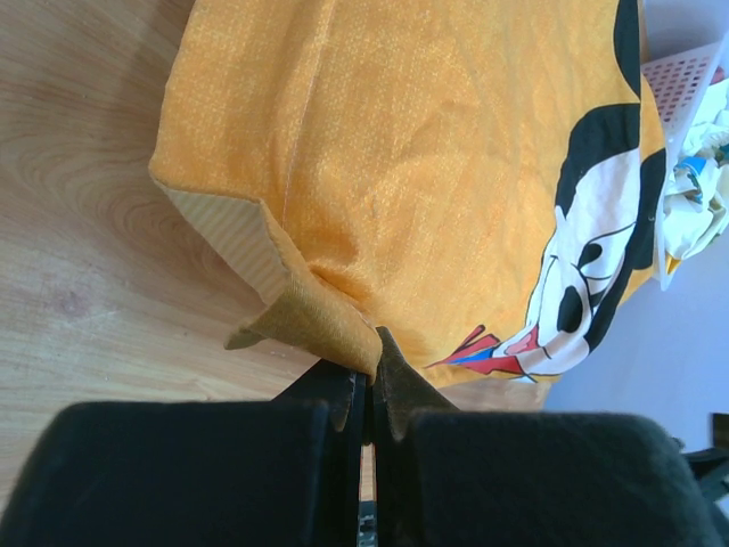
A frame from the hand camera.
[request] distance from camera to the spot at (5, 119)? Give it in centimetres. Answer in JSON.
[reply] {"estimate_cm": 17.0}
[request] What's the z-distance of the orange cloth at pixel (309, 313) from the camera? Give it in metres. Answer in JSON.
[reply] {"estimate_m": 0.105}
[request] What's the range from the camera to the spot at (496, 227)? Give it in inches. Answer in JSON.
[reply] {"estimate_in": 10.4}
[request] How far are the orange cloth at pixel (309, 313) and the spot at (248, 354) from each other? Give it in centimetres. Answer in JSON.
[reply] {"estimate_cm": 19.5}
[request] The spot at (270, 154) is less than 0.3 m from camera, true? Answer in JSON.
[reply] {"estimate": true}
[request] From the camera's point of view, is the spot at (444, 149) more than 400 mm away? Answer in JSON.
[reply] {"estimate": false}
